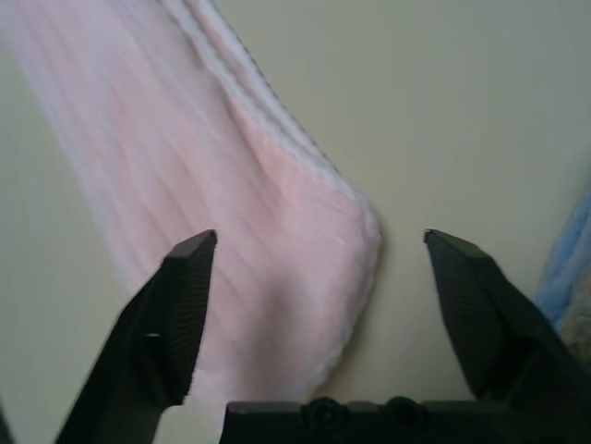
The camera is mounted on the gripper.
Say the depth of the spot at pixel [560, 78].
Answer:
The depth is 21.6 cm.
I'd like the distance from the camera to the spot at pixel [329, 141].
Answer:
Estimated at 23.1 cm.
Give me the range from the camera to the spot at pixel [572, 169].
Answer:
The camera is 20.8 cm from the spot at pixel [572, 169].
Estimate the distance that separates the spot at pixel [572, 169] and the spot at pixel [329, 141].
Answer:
Just about 14.2 cm.
